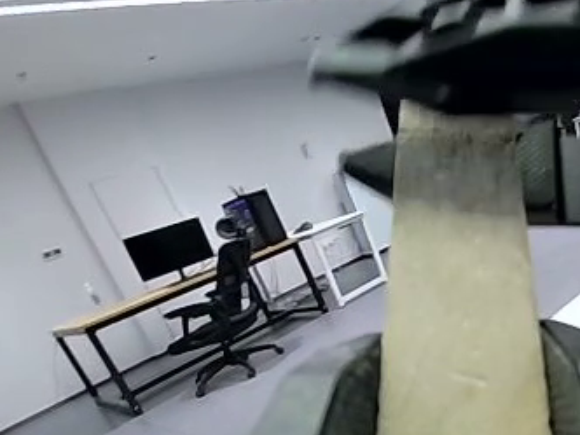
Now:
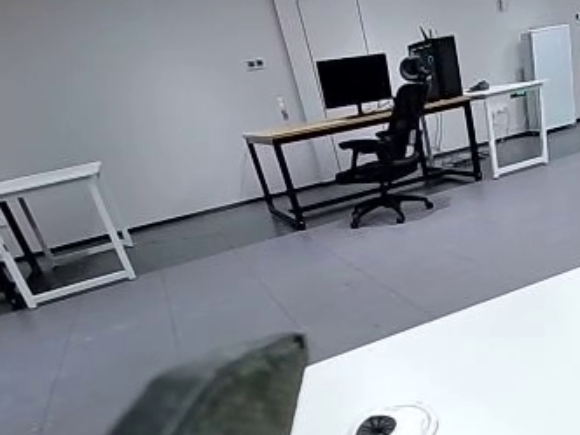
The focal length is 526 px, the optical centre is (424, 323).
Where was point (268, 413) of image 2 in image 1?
on the gripper
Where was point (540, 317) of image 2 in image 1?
out of view
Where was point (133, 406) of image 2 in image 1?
on the gripper
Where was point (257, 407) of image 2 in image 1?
on the gripper
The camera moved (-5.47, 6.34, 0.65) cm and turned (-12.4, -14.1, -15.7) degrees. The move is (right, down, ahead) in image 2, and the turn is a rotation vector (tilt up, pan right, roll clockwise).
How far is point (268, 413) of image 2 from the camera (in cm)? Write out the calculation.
In image 1: it moves with the camera, so can't triangulate
Estimated depth ≈ 8.2 cm
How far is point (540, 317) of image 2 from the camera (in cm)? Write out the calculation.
In image 1: out of view, so can't triangulate
Estimated depth ≈ 45.3 cm
